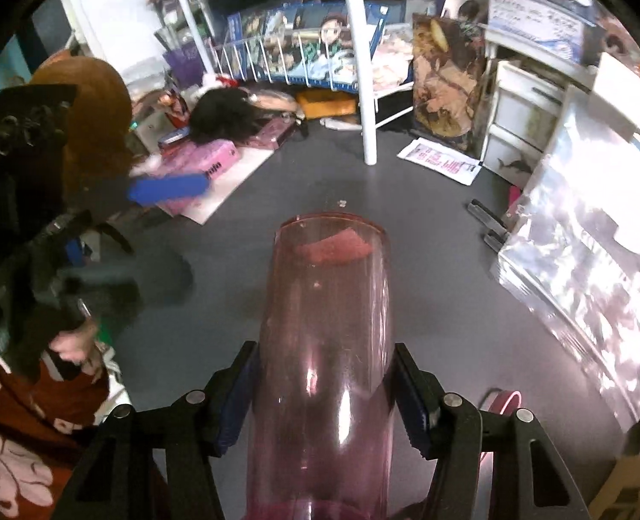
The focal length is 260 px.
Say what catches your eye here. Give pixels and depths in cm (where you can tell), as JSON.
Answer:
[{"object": "clear pink plastic cup", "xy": [328, 352]}, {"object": "dark grey table", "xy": [428, 267], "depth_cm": 17.0}, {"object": "white leaflet", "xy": [441, 159], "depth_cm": 22.5}, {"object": "white pole", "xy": [364, 74], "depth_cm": 17.9}]

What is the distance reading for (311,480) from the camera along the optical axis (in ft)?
0.20

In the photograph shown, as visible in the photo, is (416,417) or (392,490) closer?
(416,417)

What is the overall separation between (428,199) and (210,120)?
0.812 ft

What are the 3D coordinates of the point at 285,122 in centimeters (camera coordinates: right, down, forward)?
(-4.2, -16.8, 28.8)

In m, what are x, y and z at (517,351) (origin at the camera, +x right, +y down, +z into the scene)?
(0.135, 0.060, 0.134)

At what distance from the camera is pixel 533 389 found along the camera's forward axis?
0.390ft

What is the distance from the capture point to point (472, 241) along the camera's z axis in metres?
0.18

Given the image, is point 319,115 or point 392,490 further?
point 319,115

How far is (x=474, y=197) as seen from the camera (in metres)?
0.20

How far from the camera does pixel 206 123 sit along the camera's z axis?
254mm

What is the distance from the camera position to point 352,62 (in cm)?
19.2

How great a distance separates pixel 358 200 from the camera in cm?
20.4

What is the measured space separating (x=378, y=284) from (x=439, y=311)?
77 mm

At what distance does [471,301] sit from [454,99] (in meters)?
0.19

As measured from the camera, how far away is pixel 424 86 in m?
0.21

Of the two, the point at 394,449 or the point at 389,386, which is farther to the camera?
the point at 394,449

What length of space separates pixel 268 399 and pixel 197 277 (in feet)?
0.44
